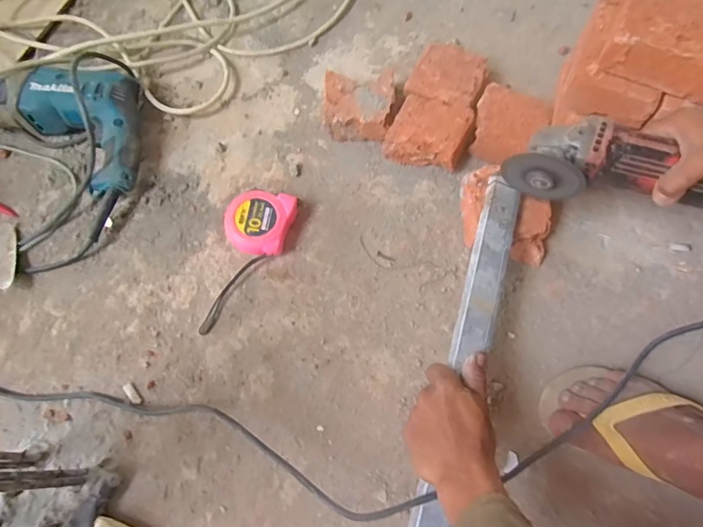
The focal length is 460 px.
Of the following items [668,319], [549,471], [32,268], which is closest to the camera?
[549,471]

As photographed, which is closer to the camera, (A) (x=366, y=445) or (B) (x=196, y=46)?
(A) (x=366, y=445)

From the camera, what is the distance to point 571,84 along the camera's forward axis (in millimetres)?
542

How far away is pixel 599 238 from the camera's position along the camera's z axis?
0.612 metres

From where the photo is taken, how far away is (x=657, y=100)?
1.690 ft

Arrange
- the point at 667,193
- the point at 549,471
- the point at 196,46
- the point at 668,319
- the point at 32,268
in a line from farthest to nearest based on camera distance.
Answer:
the point at 196,46 → the point at 32,268 → the point at 668,319 → the point at 549,471 → the point at 667,193

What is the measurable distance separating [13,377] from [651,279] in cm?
82.1

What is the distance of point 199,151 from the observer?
693 millimetres

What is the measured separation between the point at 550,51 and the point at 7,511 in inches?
38.18

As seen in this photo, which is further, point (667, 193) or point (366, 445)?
point (366, 445)

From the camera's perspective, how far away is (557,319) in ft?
1.899

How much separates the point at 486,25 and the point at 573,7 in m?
0.155

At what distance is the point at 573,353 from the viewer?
55.9 cm

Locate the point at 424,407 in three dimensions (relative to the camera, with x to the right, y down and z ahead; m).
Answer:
(0.071, 0.140, 0.443)

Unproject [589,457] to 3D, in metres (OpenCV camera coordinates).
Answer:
(0.267, 0.218, 0.515)

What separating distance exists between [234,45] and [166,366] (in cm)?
53.9

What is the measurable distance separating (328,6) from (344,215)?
0.404 metres

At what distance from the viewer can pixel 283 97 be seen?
0.730 m

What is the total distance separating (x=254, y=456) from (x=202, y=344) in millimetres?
151

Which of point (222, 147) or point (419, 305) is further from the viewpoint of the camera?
point (222, 147)

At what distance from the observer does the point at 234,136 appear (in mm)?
701

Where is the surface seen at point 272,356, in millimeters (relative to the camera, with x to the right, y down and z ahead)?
(-99, 116, 573)

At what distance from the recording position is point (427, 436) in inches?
16.95
